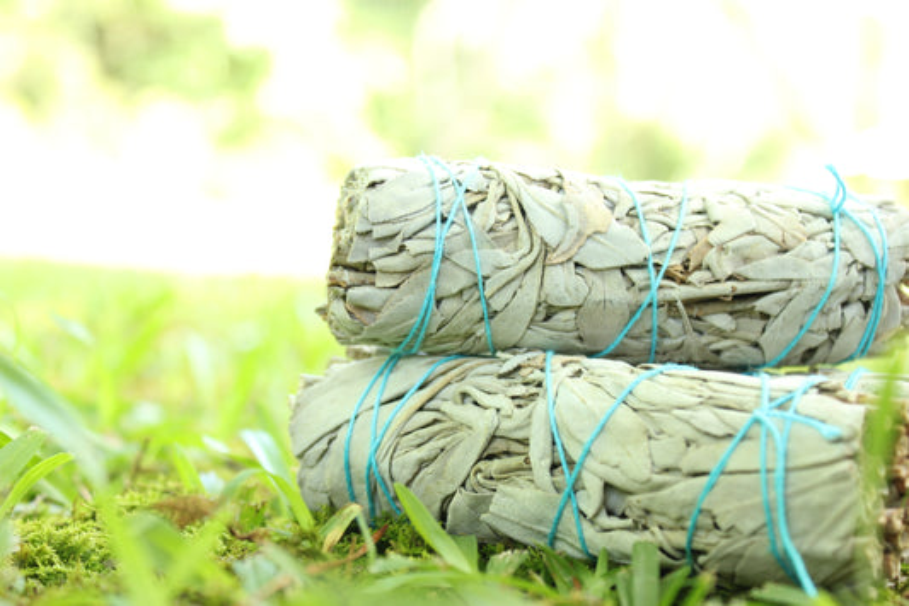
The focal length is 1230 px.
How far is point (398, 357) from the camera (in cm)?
24.8
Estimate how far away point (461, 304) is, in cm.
23.4
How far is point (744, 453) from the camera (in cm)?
20.2
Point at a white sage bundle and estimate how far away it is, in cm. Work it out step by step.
Location: (614, 267)
Edge pixels: (333, 251), (901, 282)
Size in the image = sqrt((901 - 333)**2 + (282 - 251)**2) = 569 px
Actual size ~ 10.9 cm
Depth = focal length * actual size / size in the image = 1230 * 10.9 / 569 = 23.6 cm
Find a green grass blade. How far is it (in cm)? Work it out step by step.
Location: (434, 531)
Edge pixels: (394, 485), (468, 572)
Size in the image = sqrt((468 - 394)**2 + (572 - 485)**2) = 114 px
Actual size ~ 2.0 cm
Depth = focal length * actual size / size in the image = 1230 * 2.0 / 114 = 21.6 cm
